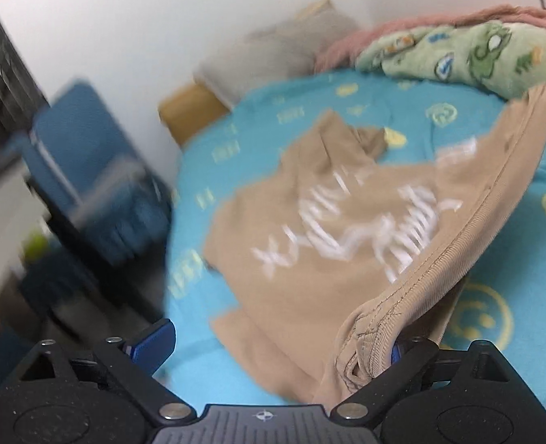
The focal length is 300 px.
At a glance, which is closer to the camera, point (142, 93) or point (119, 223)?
point (119, 223)

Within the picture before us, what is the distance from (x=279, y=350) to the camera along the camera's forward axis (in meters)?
0.247

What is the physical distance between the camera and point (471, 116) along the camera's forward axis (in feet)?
1.504

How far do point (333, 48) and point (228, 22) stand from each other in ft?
1.603

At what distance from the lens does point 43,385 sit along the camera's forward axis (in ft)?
0.168

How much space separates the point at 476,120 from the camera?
1.450 feet

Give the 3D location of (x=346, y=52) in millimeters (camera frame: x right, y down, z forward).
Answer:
(258, -603, 926)

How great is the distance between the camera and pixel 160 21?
3.414 feet

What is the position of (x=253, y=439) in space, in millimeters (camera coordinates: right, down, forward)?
(-4, 42, 47)

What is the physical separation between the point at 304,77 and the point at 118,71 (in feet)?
2.642

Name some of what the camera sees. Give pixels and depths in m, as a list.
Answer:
- grey pillow (275, 61): 1.045 m

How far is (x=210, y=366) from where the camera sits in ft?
0.903

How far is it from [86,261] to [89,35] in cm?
102.5

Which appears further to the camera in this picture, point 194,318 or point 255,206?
point 255,206

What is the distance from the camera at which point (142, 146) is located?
129.5 centimetres

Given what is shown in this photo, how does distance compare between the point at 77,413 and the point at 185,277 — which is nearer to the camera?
the point at 77,413

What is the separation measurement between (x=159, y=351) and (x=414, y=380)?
97 millimetres

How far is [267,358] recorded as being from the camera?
24.8cm
